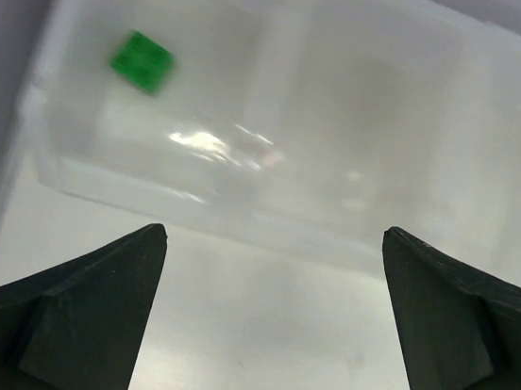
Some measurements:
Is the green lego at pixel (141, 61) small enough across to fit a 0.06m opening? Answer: yes
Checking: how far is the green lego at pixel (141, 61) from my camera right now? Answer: Maybe 257mm.
